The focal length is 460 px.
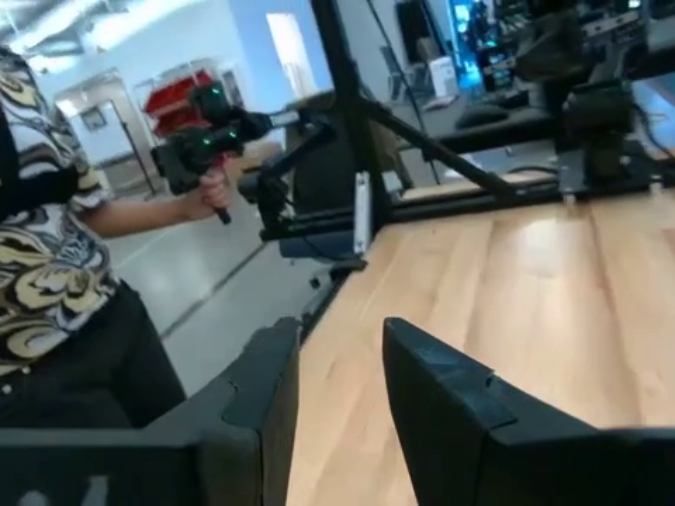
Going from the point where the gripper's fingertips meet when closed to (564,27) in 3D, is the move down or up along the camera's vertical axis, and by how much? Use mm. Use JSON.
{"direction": "up", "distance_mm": 267}

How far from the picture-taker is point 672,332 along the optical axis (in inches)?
16.63

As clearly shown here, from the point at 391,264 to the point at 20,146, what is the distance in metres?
0.547

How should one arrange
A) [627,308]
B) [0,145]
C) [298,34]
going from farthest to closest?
[298,34] > [0,145] > [627,308]

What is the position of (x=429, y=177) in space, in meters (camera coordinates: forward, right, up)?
(0.913, 0.179, 0.147)

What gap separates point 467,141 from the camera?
1.082m

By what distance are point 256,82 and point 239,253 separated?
9.281ft

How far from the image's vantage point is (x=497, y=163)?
1076mm

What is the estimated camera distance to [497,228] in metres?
0.716

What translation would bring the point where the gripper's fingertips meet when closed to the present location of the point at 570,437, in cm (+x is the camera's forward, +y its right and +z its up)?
(-6.3, 2.1, 0.1)

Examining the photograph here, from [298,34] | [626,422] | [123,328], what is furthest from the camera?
[298,34]

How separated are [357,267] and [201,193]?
0.985 ft

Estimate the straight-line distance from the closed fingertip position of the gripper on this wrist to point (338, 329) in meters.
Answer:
0.471

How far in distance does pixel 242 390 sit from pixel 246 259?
340.8cm

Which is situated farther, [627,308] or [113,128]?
[113,128]

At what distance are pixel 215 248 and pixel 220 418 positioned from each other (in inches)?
155.18

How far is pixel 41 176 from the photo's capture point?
2.011 feet

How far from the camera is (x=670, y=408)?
1.158ft

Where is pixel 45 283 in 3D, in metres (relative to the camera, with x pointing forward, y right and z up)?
(0.608, -0.409, -0.042)

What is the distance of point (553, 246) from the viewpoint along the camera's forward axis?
0.620 metres

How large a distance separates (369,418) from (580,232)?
0.404m

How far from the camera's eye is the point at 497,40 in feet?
1.900

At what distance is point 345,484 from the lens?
359 mm

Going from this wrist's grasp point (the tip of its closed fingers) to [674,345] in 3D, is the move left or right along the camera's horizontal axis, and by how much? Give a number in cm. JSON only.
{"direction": "right", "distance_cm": 28.5}

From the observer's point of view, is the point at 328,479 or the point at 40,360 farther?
the point at 40,360

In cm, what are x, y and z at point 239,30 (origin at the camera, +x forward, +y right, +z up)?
(526.2, -114.5, 260.1)

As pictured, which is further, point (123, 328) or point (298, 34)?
point (298, 34)
